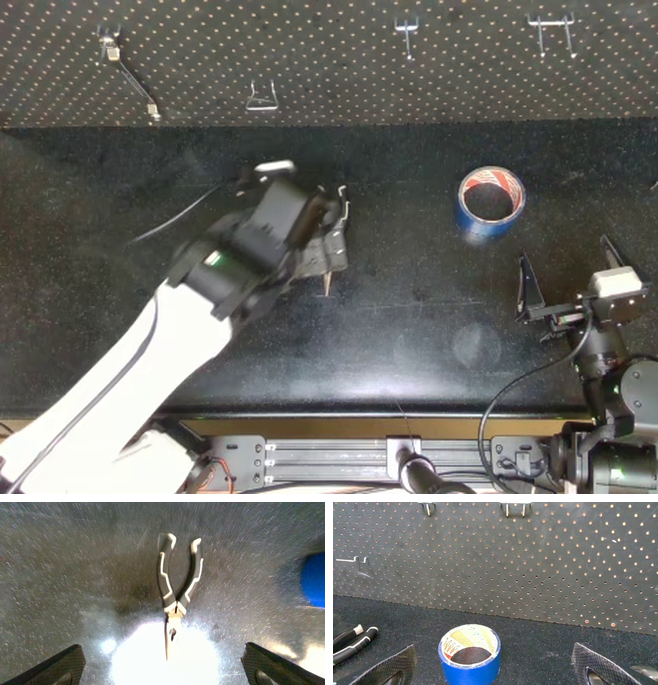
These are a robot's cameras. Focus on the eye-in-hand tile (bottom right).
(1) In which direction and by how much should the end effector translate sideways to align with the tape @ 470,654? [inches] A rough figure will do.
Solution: 2 inches to the left or so.
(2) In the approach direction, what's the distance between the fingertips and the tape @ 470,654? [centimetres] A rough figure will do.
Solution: 14 centimetres or so.
